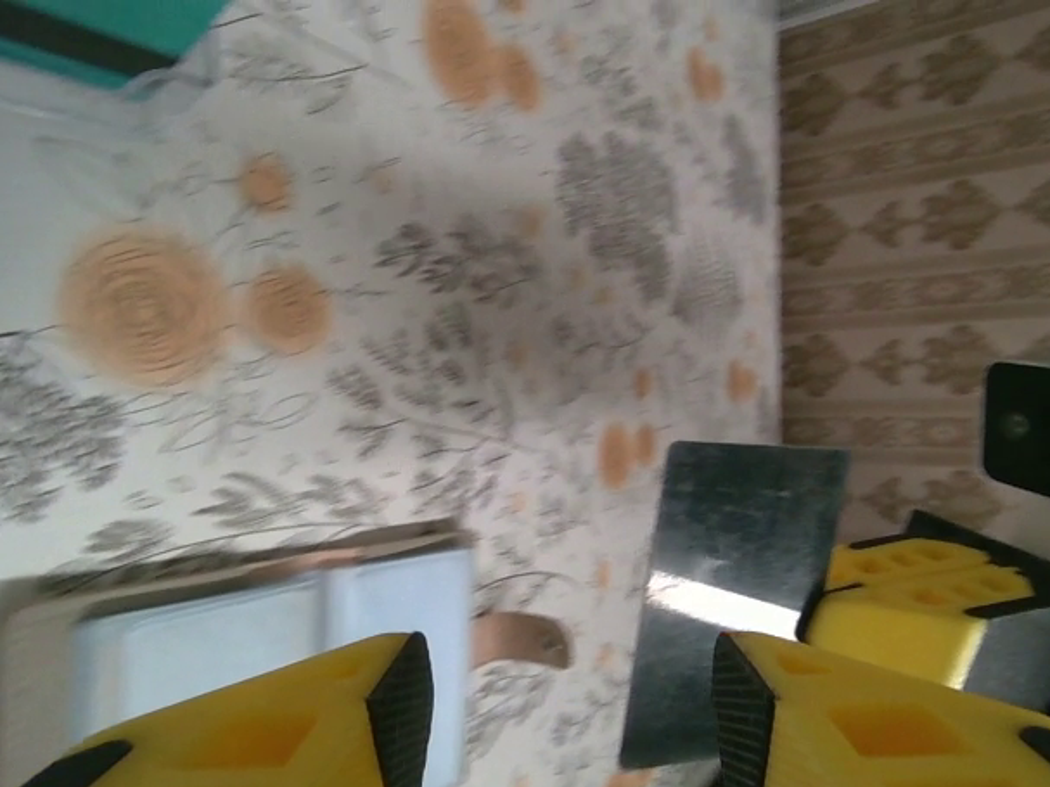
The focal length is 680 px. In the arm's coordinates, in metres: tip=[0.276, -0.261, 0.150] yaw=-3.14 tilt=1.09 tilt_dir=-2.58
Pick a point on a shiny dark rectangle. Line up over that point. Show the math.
Shiny dark rectangle: at (736, 590)
Where the gripper would land: (106, 571)
Error right in the image: about 0.083 m
Error up in the image: about -0.006 m
Image right, in the arm's axes = (cos(yaw), sin(yaw)) = (cos(-3.14), sin(-3.14)) = (-1.000, -0.002)
Image up, in the arm's axes = (-sin(yaw), cos(yaw)) = (0.002, -1.000)
Move = error right * image right + error up * image up = 0.083 * (-1.000, -0.002) + (-0.006) * (0.002, -1.000) = (-0.083, 0.006) m
Target = tip + move = (0.276, -0.261) + (-0.083, 0.006) = (0.193, -0.255) m
Length of the move = sqrt((-0.083)^2 + 0.006^2) = 0.083 m
Lined up before moving (within 0.02 m)? 0.083 >= 0.02, so no
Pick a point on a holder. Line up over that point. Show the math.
Holder: at (262, 649)
Where the gripper would land: (106, 571)
Error right in the image: about 0.038 m
Error up in the image: about -0.027 m
Image right, in the arm's axes = (cos(yaw), sin(yaw)) = (cos(-3.14), sin(-3.14)) = (-1.000, -0.002)
Image up, in the arm's axes = (-sin(yaw), cos(yaw)) = (0.002, -1.000)
Move = error right * image right + error up * image up = 0.038 * (-1.000, -0.002) + (-0.027) * (0.002, -1.000) = (-0.038, 0.027) m
Target = tip + move = (0.276, -0.261) + (-0.038, 0.027) = (0.238, -0.234) m
Length of the move = sqrt((-0.038)^2 + 0.027^2) = 0.047 m
Lined up before moving (within 0.02 m)? 0.047 >= 0.02, so no
